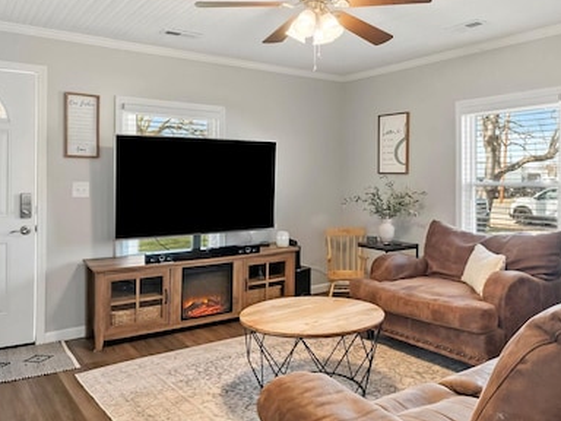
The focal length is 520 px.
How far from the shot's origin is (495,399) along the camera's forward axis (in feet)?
3.43

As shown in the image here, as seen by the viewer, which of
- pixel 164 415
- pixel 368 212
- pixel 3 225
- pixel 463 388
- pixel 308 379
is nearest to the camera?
pixel 308 379

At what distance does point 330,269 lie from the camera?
5.24m

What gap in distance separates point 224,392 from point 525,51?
3.48m

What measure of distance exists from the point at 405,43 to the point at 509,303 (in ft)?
7.79

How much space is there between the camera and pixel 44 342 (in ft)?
14.3

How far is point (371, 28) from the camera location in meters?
2.93

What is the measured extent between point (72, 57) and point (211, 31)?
1198mm

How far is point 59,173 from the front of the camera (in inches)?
172

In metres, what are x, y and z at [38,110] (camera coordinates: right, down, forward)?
(-1.91, -0.80, 4.24)

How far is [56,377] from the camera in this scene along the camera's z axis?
363 cm

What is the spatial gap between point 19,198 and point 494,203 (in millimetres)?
3941

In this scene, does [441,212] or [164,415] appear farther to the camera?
[441,212]

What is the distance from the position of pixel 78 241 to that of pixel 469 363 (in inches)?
127

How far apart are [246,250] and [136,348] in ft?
4.13

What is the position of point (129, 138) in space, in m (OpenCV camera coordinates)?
(-1.22, -0.60, 4.30)

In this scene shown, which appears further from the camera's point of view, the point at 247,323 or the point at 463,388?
the point at 247,323

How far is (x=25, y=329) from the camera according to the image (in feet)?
14.1

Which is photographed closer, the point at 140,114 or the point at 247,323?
the point at 247,323

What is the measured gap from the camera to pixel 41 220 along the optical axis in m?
4.31

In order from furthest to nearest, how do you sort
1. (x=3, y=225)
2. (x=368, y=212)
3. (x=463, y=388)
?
(x=368, y=212)
(x=3, y=225)
(x=463, y=388)

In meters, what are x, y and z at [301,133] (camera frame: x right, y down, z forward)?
(0.24, -0.85, 5.65)

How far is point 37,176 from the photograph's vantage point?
14.0 feet
